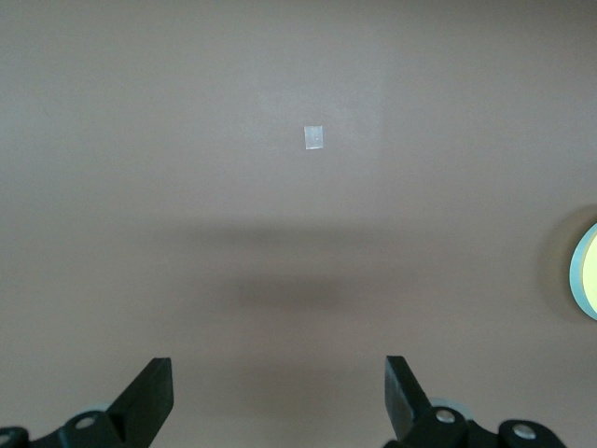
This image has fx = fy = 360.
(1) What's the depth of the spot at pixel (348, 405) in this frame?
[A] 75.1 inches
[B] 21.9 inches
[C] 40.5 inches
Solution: B
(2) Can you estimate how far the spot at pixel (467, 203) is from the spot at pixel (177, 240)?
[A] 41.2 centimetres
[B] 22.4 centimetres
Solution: A
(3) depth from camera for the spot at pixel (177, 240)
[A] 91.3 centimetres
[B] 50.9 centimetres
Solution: B
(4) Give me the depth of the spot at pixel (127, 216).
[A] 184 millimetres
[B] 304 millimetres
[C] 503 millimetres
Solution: C
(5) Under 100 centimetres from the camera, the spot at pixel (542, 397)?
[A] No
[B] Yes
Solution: B
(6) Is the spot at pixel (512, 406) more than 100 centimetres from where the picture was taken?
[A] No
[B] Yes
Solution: A
